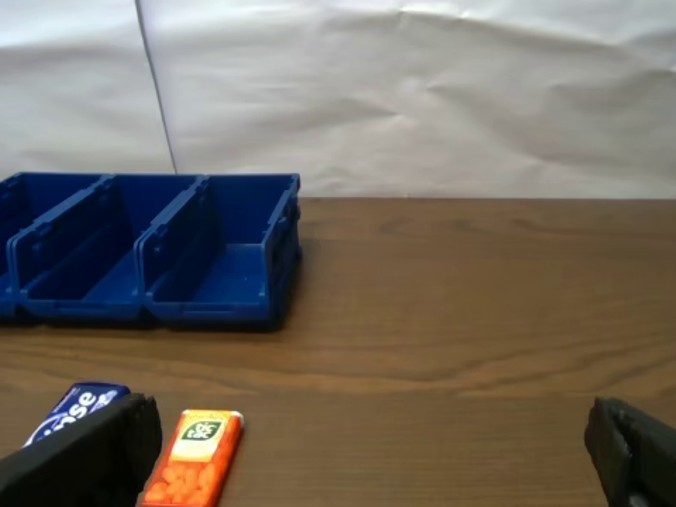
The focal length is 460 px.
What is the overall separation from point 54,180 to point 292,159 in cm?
25.4

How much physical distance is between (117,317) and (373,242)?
0.260m

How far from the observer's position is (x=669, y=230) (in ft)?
1.669

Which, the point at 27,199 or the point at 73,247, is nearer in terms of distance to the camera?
the point at 73,247

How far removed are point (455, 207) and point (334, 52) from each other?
9.24 inches

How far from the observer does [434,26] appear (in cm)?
49.7

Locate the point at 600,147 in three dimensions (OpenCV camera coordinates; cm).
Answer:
(32.6, -13.2, 54.5)

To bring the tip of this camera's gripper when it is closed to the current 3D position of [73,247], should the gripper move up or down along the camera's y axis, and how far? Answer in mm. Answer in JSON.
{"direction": "up", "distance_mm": 37}

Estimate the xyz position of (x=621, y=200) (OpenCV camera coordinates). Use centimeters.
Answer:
(37.8, -7.0, 58.1)

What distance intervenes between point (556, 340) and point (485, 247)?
0.510 ft

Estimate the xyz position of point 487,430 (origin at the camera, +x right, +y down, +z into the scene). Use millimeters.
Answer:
(97, 114, 288)

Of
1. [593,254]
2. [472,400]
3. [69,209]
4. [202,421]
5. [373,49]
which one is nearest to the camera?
[202,421]

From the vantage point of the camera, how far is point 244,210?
0.497 metres

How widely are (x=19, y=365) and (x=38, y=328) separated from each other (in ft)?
0.148

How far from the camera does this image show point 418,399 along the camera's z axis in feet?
1.034

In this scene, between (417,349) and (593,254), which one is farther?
(593,254)

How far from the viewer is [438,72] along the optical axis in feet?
1.705

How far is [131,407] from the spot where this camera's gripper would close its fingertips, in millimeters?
49

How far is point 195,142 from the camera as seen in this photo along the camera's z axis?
59.2 centimetres

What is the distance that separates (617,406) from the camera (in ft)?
0.282

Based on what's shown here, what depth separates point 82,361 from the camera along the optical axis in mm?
369

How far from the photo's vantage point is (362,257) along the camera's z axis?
48.6 centimetres

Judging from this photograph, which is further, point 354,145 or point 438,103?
point 354,145

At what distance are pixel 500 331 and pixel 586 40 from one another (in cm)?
35.2

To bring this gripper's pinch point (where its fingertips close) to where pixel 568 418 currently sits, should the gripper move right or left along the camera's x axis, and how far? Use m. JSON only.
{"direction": "right", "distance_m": 0.144}

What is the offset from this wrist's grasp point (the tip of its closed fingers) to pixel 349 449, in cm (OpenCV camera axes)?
(-0.1, 9.0, 18.5)

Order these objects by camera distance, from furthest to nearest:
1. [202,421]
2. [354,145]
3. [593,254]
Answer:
[354,145], [593,254], [202,421]
